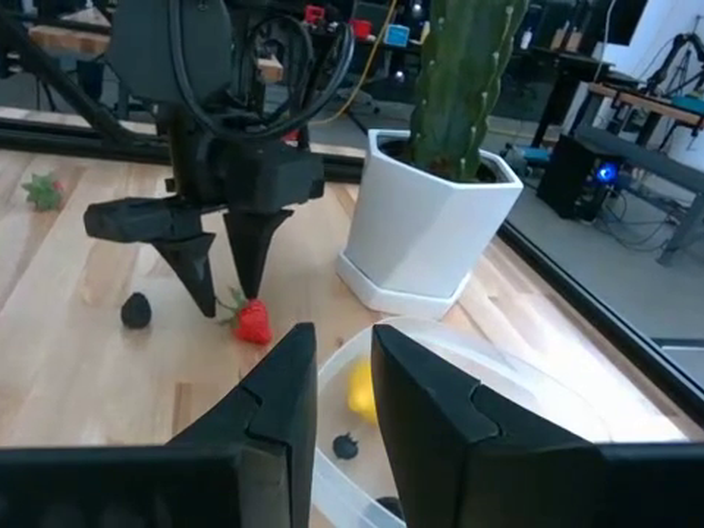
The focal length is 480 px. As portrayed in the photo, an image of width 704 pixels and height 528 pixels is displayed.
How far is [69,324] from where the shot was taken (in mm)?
339

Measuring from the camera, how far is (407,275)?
0.425 metres

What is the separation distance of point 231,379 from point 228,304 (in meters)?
0.089

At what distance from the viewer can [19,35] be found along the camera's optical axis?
54.3 centimetres

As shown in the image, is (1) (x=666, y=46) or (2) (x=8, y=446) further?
(1) (x=666, y=46)

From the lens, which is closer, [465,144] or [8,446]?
[8,446]

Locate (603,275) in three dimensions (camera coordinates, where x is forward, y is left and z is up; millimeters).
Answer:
(2774, -1386, -61)

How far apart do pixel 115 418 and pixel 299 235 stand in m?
0.303

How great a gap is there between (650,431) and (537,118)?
465.2cm

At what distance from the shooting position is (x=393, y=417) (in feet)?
0.289

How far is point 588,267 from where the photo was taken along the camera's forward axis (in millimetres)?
2813

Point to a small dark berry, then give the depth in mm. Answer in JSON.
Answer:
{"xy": [137, 310], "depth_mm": 349}

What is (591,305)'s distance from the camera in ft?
1.678

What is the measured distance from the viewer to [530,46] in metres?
3.937

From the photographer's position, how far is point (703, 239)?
142.14 inches

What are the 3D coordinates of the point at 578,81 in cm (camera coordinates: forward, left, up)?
(382.4, -173.1, 140.5)

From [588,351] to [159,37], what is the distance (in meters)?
0.437

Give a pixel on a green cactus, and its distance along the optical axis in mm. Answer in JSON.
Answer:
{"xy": [459, 74], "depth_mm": 371}

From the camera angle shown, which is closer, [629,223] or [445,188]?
[445,188]
